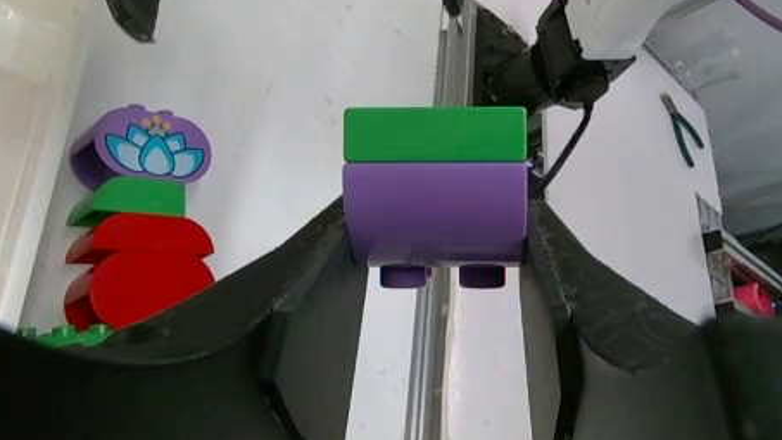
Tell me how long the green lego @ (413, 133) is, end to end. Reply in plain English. End to end, the green lego @ (413, 133) spans about 3.1 cm.
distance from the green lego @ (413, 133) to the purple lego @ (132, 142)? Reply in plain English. The purple lego @ (132, 142) lies at a distance from the green lego @ (413, 133) of about 28.5 cm.
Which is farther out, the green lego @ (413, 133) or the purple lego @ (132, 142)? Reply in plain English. Of the green lego @ (413, 133) and the purple lego @ (132, 142), the more distant from the viewpoint is the purple lego.
